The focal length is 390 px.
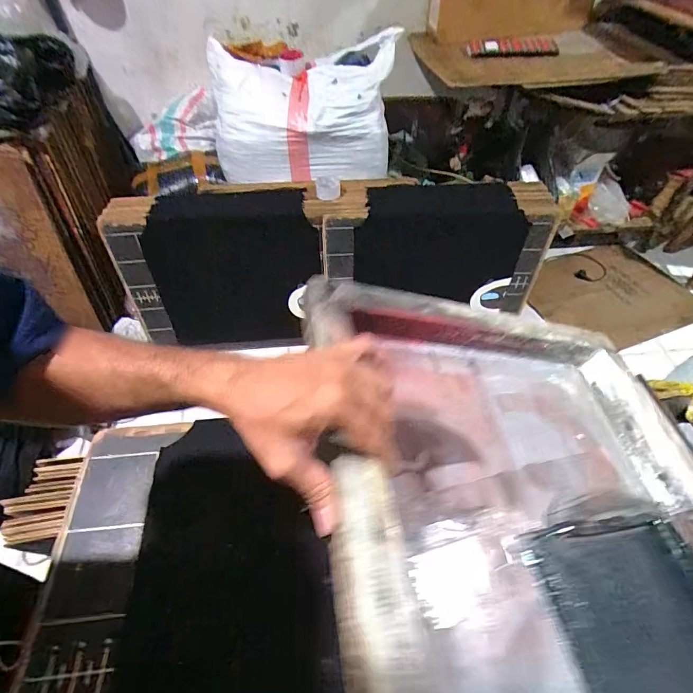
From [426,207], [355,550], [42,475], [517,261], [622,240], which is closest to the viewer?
[355,550]

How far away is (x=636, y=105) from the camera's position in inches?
61.83

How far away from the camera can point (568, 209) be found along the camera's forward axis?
6.193ft

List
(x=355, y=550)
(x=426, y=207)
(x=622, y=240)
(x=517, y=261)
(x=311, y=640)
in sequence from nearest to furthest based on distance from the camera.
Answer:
(x=355, y=550)
(x=311, y=640)
(x=426, y=207)
(x=517, y=261)
(x=622, y=240)

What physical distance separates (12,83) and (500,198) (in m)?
1.57

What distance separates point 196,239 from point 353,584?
1.31 m

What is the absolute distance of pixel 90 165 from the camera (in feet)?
5.00

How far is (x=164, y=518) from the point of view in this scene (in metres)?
0.54

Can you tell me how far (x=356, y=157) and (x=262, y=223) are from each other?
396mm

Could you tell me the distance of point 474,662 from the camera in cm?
27.5

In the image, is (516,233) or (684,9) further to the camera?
(684,9)

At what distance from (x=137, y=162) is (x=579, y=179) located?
2.17 metres

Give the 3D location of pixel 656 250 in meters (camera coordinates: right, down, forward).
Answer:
(1.823, -0.564, 2.310)

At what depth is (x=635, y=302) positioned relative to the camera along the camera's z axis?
192.8 cm

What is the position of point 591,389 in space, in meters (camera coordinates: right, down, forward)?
(0.353, 0.061, 0.566)

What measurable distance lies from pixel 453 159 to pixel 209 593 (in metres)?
1.87

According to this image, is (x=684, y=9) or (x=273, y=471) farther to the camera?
(x=684, y=9)

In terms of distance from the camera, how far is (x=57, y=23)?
1614mm

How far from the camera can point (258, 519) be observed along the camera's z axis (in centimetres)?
53.3

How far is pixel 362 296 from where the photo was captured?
1.443 feet

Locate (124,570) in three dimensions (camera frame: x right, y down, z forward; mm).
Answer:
(-279, 281, 493)

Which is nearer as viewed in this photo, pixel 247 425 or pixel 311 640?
pixel 247 425

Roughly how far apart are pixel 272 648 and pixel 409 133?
228.0 cm
